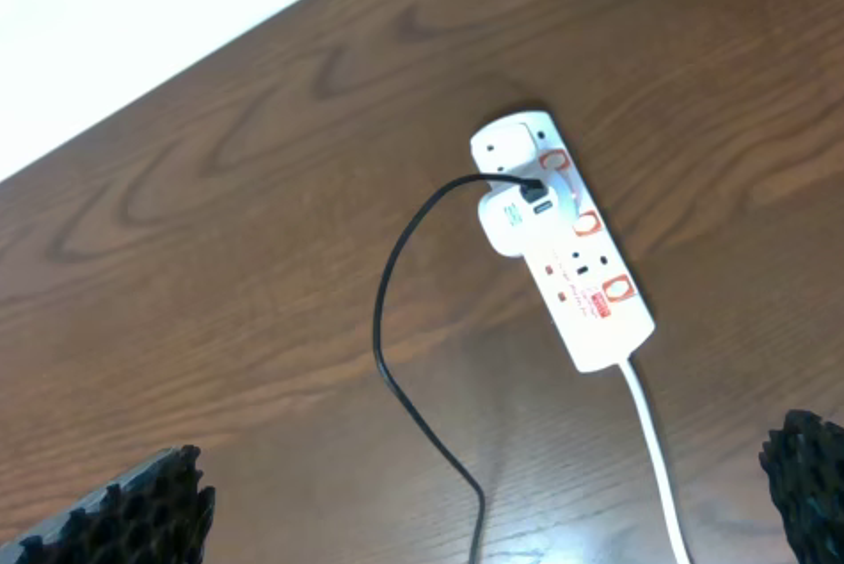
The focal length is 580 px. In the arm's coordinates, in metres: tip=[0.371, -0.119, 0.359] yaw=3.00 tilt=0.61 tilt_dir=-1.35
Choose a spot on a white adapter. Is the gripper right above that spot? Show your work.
White adapter: at (546, 228)
Going straight down, the gripper lands at: (579, 375)
Offset right in the picture ≈ -0.019 m
Offset up in the picture ≈ 0.104 m
Picture right, in the arm's axes = (cos(yaw), sin(yaw)) = (cos(3.00), sin(3.00)) = (-0.990, 0.141)
Picture up, in the arm's axes = (-sin(yaw), cos(yaw)) = (-0.141, -0.990)
Move = offset right × picture right + offset up × picture up = -0.019 × (-0.990, 0.141) + 0.104 × (-0.141, -0.990) = (0.004, -0.106) m
Goal = tip + move = (0.371, -0.119) + (0.004, -0.106) = (0.375, -0.225) m
Length of the move = √(0.004² + (-0.106)²) = 0.106 m
Lined up (within 0.02 m)? 0.106 ≥ 0.02, so no
